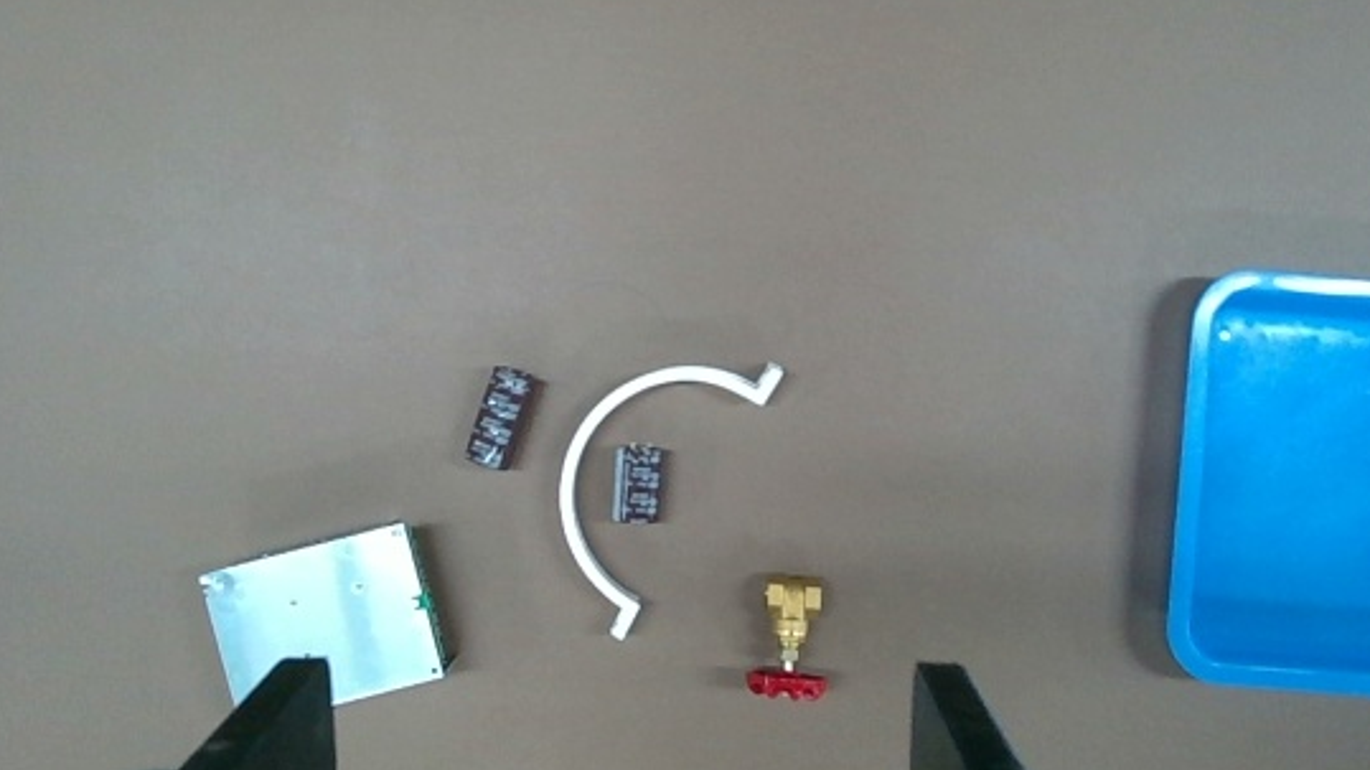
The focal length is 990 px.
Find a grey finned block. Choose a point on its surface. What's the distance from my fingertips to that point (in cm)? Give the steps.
Where the fingertips would meet: pixel (622, 716), depth ~ 16.4 cm
Grey finned block: pixel (639, 466), depth ~ 61.6 cm
Ahead = object depth - fingertip depth = 61.6 - 16.4 = 45.2 cm
Right of the fingertips ~ -1.8 cm
Down from the fingertips ~ 1.4 cm
Total distance = sqrt(ahead**2 + right**2 + down**2) = sqrt(45.2**2 + (-1.8)**2 + 1.4**2) = 45.3 cm
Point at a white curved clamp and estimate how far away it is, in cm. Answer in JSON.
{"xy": [753, 390], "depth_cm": 62.0}
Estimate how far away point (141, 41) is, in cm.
63.6
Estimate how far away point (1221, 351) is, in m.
0.647
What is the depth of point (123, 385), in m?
0.635
